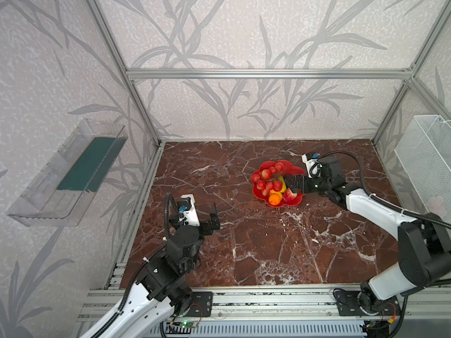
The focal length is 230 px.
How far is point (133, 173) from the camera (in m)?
1.067
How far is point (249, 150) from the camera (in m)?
1.205
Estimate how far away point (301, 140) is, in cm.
124.0
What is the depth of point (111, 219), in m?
0.903
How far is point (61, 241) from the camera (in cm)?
67.5
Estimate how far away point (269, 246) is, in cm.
88.3
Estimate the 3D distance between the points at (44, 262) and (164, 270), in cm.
36.7
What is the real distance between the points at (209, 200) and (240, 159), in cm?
26.8
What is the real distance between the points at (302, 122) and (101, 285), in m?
1.097
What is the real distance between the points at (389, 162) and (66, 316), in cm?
142.4
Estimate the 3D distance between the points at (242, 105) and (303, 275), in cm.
77.7
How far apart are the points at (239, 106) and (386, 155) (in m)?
0.807
